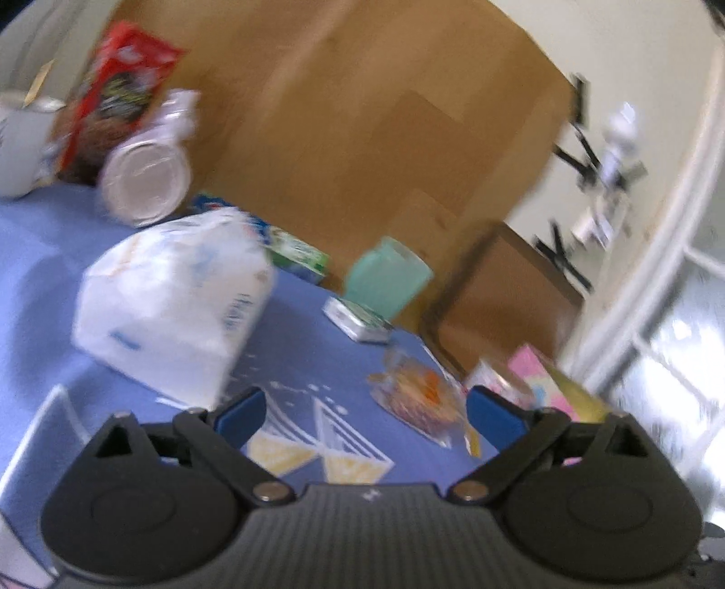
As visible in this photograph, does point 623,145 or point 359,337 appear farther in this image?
point 623,145

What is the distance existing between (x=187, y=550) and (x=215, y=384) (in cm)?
11.7

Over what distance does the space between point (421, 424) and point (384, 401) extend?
1.41 inches

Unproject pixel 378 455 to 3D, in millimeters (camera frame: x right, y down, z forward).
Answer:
(5, 95, 209)

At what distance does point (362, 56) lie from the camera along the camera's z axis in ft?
1.224

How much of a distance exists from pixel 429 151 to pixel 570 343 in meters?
0.567

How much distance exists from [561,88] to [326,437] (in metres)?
0.643

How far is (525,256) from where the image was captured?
0.545 m

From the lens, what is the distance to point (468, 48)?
38.1 centimetres

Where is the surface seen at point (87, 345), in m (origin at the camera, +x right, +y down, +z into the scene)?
(-0.141, 0.017, 0.124)

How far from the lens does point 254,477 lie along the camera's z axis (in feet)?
0.212

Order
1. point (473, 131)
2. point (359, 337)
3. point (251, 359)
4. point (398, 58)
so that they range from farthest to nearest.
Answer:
point (473, 131) → point (398, 58) → point (359, 337) → point (251, 359)

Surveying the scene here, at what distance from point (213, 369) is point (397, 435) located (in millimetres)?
150

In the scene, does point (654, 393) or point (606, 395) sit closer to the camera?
point (654, 393)

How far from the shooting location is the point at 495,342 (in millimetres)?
589

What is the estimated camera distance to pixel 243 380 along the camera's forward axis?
0.636 ft

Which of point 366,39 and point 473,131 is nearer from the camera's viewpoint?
point 366,39

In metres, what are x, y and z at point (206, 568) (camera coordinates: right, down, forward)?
(-0.025, 0.039, 0.035)

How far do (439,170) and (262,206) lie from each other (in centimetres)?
26.7

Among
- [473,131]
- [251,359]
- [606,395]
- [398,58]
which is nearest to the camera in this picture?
[251,359]

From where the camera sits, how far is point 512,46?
38.5 cm

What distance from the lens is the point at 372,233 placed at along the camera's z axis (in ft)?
1.637

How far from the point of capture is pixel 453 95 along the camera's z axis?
417 mm
